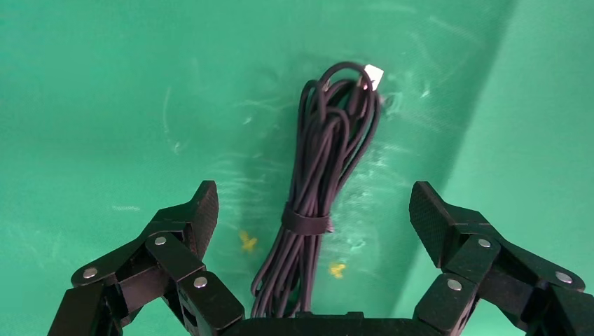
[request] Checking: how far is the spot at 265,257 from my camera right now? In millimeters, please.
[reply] ~208 mm.
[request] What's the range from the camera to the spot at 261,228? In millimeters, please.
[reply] ~204 mm.
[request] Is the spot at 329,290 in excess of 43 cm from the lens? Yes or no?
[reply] No.
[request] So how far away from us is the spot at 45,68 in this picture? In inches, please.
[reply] ~7 in.
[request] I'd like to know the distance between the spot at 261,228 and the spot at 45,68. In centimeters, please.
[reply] ~17 cm.
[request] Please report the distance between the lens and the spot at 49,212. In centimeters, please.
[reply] ~21 cm.
